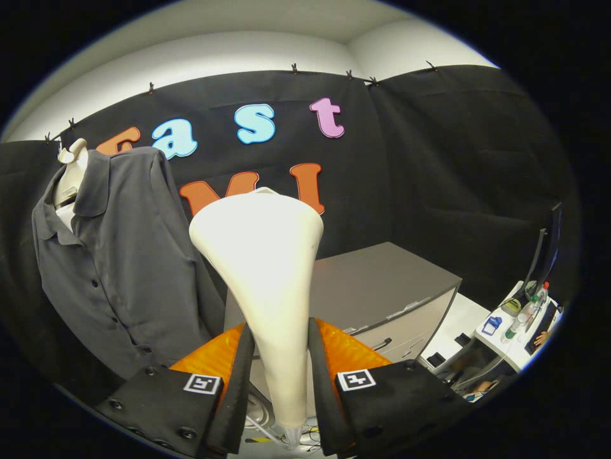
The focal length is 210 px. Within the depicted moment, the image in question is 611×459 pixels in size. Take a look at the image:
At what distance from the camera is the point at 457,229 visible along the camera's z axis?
0.982 m

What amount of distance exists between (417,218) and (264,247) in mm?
1344

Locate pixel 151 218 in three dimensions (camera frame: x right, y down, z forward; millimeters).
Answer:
(-270, -26, 297)

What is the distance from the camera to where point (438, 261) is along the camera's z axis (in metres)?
1.128

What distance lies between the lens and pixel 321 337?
0.109 meters

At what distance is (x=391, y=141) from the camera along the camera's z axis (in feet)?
4.011

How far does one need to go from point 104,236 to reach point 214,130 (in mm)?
867

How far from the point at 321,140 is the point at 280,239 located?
1.166 m

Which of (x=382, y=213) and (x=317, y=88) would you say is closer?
(x=317, y=88)

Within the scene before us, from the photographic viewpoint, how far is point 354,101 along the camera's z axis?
1140mm

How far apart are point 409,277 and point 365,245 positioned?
88.7 cm

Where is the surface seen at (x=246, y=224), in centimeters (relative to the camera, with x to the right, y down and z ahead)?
(-3.8, -0.4, 13.1)

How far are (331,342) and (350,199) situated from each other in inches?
48.72

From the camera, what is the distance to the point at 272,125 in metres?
0.990

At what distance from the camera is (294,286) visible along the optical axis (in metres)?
0.127

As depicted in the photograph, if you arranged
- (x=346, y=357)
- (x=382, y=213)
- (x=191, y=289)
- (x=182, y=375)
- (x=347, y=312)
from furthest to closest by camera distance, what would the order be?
(x=382, y=213), (x=347, y=312), (x=191, y=289), (x=346, y=357), (x=182, y=375)

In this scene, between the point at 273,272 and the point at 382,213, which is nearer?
the point at 273,272

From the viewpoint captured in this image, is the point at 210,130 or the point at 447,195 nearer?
the point at 210,130

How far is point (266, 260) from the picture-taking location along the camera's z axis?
12.6 centimetres

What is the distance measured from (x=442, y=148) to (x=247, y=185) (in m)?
1.139

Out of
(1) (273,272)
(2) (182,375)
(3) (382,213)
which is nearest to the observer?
(2) (182,375)

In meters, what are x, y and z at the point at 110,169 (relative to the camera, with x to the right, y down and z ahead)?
(-0.360, -0.139, 0.246)

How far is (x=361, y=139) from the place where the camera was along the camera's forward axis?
1.214 m
